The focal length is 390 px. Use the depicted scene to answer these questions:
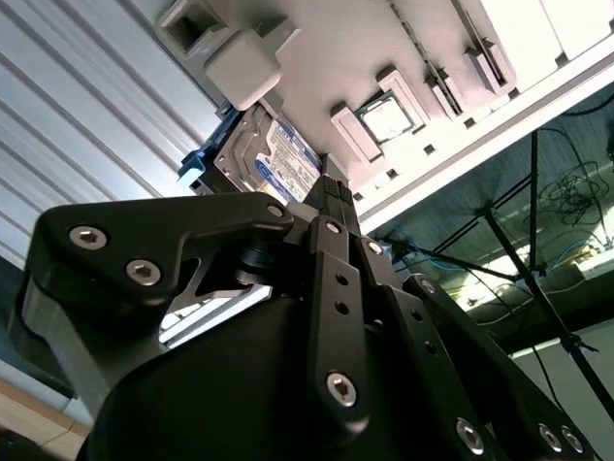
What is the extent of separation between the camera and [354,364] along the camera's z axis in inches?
2.83

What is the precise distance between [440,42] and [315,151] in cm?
13.3

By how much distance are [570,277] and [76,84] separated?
5.550 feet

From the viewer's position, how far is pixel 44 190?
39.7 centimetres

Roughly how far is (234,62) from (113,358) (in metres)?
0.152

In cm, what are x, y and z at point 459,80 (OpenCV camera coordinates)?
(12.3, -12.2, 30.8)

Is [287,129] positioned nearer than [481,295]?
Yes

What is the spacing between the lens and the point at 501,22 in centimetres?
29.2

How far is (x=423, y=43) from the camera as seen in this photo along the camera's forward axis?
295 mm

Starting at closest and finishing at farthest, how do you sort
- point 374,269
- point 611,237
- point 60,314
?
1. point 60,314
2. point 374,269
3. point 611,237

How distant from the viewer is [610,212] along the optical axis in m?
1.301

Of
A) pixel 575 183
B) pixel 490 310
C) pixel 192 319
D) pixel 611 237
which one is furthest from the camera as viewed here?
pixel 490 310

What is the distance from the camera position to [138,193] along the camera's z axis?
0.394 meters

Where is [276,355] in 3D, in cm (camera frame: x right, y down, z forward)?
(-0.6, 2.5, 7.5)

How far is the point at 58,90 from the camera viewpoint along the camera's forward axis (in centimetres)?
33.7

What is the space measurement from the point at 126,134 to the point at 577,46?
0.390m

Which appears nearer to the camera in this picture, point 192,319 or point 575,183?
point 192,319

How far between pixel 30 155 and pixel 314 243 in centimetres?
39.0

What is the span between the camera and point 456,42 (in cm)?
29.3

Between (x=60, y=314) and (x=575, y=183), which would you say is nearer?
(x=60, y=314)

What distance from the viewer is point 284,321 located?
3.33 inches

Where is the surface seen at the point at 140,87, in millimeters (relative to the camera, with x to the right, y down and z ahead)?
(-146, -125, 332)

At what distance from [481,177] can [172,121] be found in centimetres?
113.8
